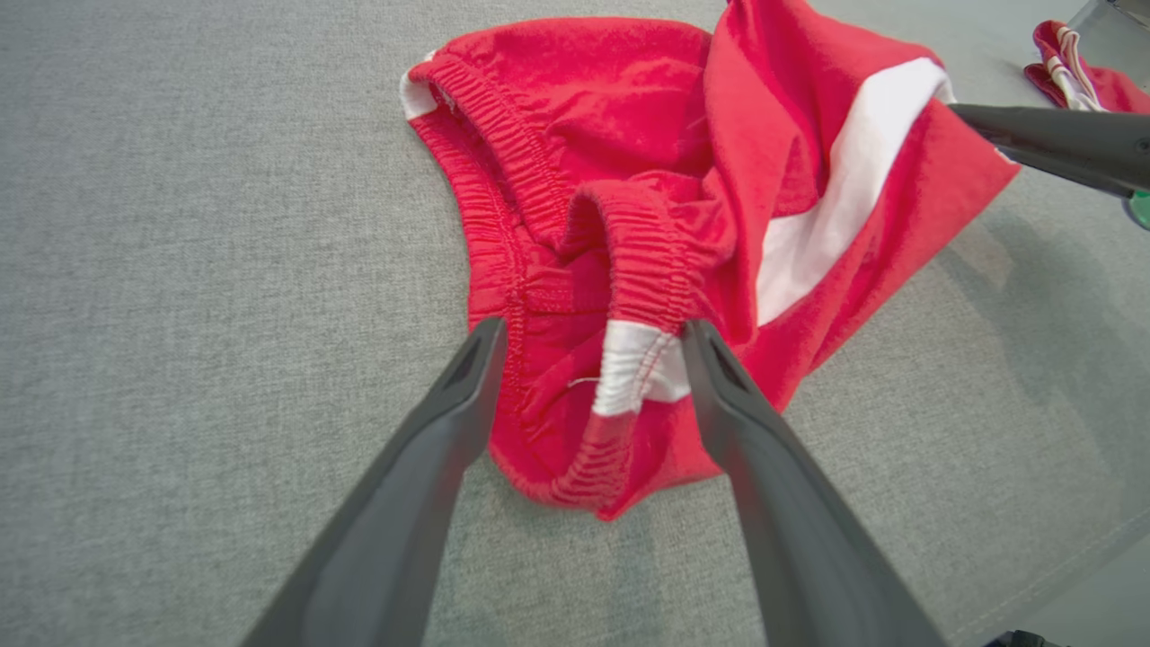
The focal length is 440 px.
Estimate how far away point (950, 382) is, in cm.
17.8
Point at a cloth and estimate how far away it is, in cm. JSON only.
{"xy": [647, 136], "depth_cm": 17.7}
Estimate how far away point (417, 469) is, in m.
0.07
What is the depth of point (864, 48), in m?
0.15
